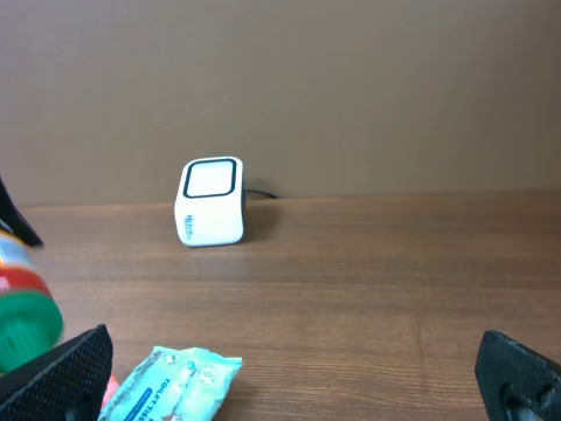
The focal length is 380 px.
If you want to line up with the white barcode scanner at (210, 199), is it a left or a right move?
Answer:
Left.
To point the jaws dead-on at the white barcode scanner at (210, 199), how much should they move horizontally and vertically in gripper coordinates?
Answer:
Left: 11.5 centimeters / down: 12.8 centimeters.
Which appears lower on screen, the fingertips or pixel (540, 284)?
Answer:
The fingertips.
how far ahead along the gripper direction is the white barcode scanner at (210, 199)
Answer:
About 39.5 centimeters.
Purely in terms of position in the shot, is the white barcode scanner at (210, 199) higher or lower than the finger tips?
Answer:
Higher.
